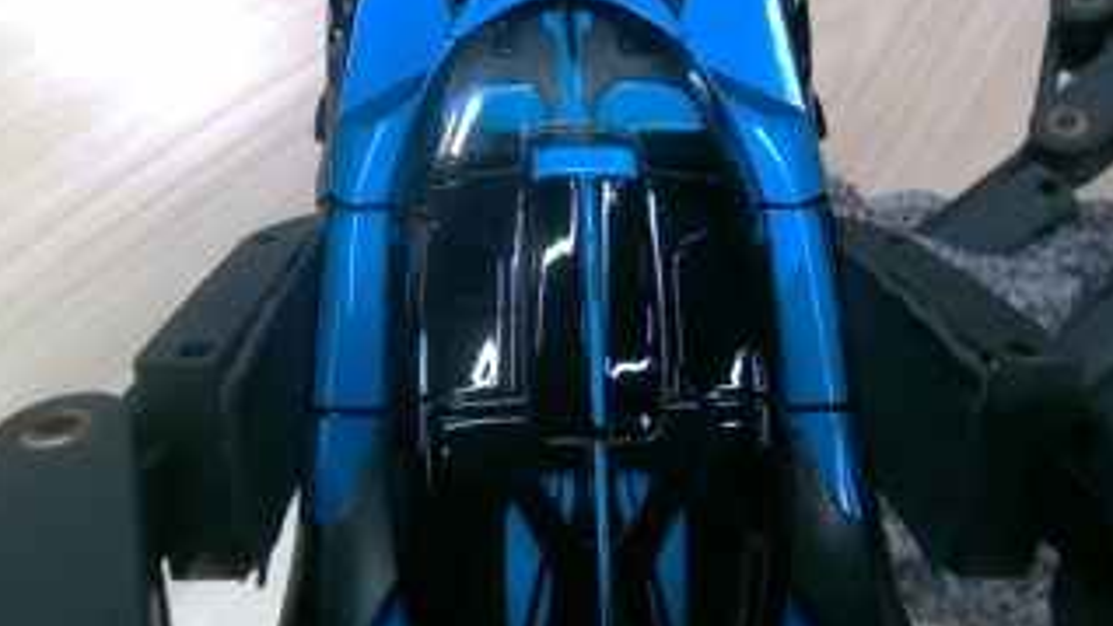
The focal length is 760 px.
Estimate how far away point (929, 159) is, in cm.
25.2
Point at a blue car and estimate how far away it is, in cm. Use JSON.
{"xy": [586, 473], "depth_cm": 6.7}
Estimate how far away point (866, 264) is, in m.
0.078
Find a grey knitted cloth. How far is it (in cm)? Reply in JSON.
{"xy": [1072, 264], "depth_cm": 11.2}
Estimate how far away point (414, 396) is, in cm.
7.2
